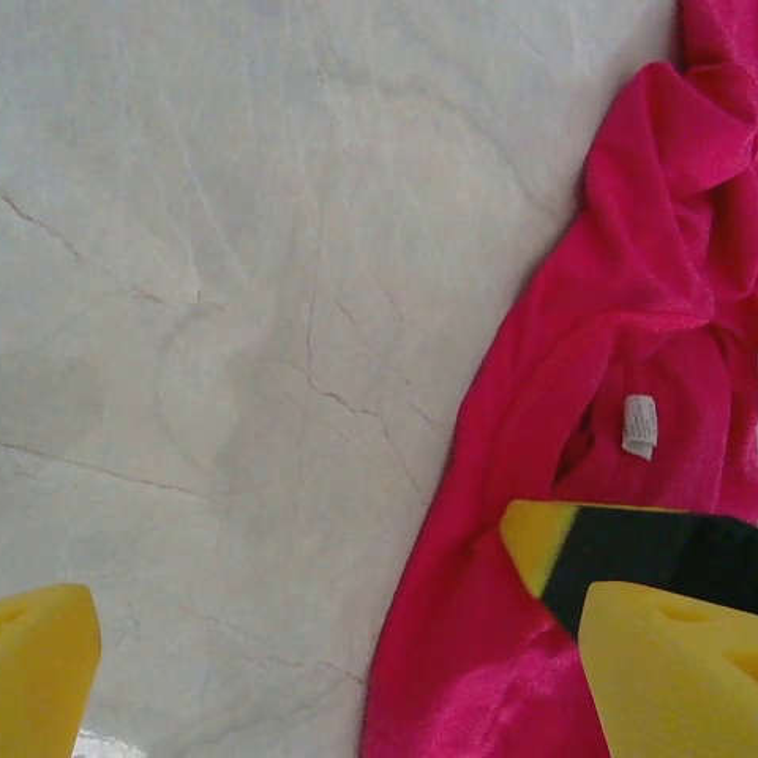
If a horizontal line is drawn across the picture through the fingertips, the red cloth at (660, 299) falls above it.
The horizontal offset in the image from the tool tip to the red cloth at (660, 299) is 14 cm to the right.
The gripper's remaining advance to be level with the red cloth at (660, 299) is 19 cm.
